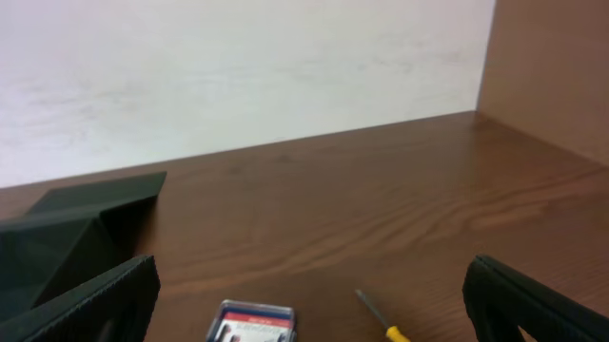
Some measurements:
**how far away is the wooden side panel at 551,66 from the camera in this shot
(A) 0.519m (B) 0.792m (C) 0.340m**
A

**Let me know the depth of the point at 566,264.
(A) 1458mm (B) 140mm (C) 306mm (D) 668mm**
C

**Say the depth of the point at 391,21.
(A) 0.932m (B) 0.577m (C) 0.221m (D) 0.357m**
B

